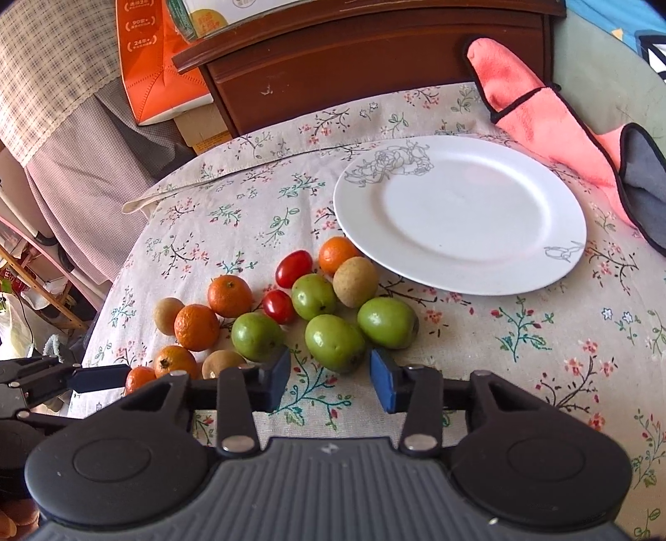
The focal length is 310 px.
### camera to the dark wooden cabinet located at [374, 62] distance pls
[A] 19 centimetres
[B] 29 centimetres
[B] 29 centimetres

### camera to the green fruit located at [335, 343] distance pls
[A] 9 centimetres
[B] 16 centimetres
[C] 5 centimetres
[B] 16 centimetres

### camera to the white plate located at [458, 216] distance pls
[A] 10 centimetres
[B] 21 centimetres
[B] 21 centimetres

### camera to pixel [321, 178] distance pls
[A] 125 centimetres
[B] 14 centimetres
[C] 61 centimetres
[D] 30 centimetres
[D] 30 centimetres

